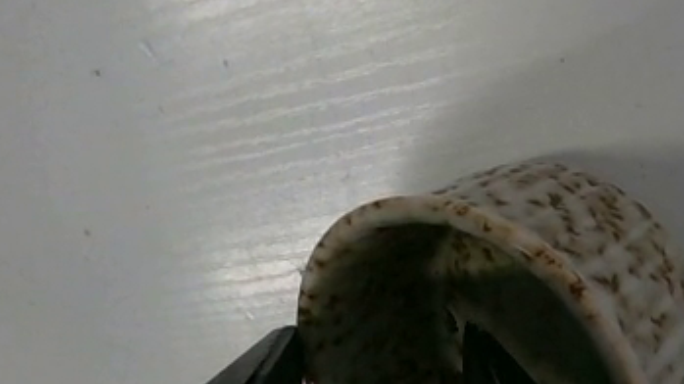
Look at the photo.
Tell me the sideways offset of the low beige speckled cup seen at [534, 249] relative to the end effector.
right: 0.9 inches
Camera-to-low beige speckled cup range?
4.5 inches
